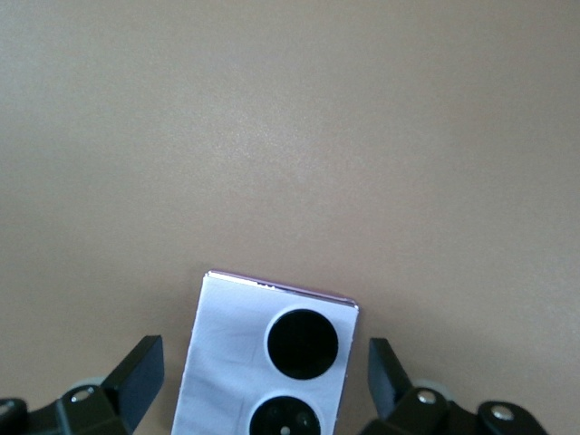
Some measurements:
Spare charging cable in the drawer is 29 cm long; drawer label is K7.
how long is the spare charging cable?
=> 29 cm
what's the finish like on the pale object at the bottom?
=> Smooth and shiny, silvery lilac
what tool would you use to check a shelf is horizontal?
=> A spirit level
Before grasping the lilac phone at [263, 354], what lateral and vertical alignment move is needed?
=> Left: 2 mm and down: 1 mm.
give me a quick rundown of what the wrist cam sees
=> A shiny pale silver-lilac item, which looks like the back of a phone with two big black lenses, sits at the bottom of the frame on a plain beige surface. Black gripper fingers are on either side of it. The rest of the surface is empty.
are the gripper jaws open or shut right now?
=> The jaws are open, spread apart on either side of the frame.
